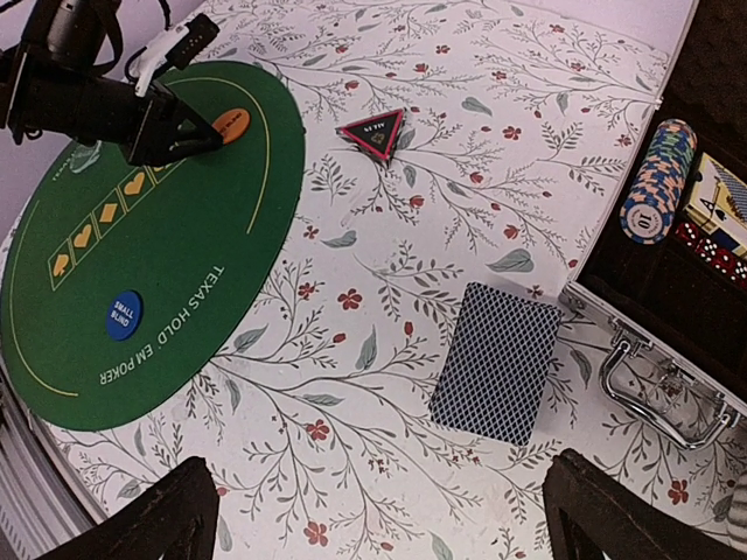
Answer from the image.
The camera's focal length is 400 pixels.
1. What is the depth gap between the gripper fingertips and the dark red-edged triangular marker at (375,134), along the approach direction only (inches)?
Something like 11.4 in.
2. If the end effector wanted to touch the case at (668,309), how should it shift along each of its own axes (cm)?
In the gripper frame, the offset from the fingertips to the case at (668,309) is 20.0 cm right, 2.7 cm down and 12.8 cm forward.
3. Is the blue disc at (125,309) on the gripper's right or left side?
Going by the photo, left.
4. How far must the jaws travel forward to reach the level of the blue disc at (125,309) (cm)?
21.5 cm more.
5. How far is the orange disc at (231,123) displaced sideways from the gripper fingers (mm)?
I'd say 154 mm left.
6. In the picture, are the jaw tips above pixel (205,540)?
Yes.
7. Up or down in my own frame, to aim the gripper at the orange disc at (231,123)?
Move the gripper up.
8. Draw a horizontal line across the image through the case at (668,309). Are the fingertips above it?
No.
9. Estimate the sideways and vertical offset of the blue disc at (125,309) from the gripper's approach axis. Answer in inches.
Move the gripper 9.1 in left and 3.0 in down.
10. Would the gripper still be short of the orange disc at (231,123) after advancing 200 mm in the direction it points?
yes
